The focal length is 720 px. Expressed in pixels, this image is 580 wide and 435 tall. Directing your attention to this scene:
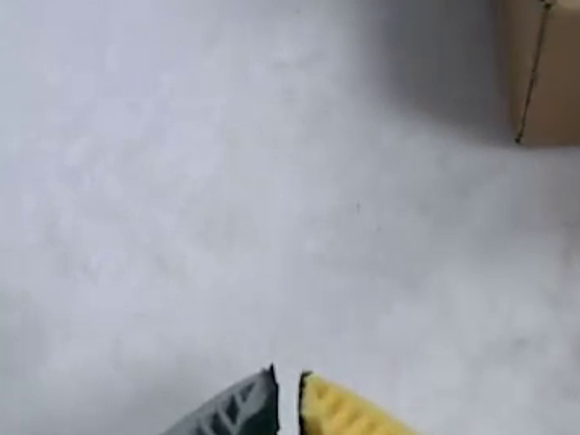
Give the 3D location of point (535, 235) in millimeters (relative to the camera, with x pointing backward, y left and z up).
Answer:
(-180, -62, -4)

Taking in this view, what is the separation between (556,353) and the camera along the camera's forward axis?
0.545ft

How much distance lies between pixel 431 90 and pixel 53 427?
0.433 feet

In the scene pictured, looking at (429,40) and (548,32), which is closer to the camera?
(548,32)

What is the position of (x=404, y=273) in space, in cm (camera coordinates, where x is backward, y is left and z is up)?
(-18.1, -2.9, -1.4)

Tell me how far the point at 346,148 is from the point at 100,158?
7.0 centimetres

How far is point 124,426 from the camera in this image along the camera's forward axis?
174mm

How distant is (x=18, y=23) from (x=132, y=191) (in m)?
0.075

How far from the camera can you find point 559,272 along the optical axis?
0.175 metres

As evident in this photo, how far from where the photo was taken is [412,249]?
0.601 ft

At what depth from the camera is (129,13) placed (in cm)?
23.1

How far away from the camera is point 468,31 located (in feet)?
0.690

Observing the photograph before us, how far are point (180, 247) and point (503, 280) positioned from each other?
84mm

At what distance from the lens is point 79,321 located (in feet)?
0.617

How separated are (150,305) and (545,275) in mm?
100

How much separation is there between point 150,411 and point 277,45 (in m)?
0.111

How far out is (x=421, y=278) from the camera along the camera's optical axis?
17.9cm

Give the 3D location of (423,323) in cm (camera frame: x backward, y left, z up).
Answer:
(-17.4, -3.3, -2.6)

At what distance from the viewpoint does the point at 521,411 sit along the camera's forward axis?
6.36 inches
